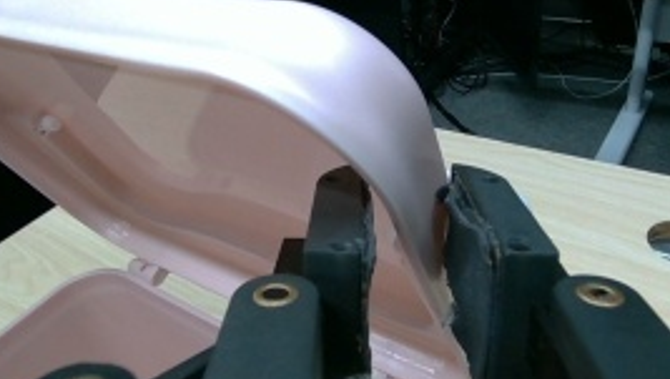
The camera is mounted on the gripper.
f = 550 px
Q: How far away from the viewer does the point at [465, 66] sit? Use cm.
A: 206.3 cm.
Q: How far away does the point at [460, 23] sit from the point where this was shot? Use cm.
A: 207.2 cm.
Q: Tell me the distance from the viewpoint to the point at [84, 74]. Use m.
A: 0.186 m.
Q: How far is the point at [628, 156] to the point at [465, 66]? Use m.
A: 0.748 m.
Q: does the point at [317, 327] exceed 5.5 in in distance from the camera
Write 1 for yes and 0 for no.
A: 0
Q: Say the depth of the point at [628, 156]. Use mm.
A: 1514 mm.
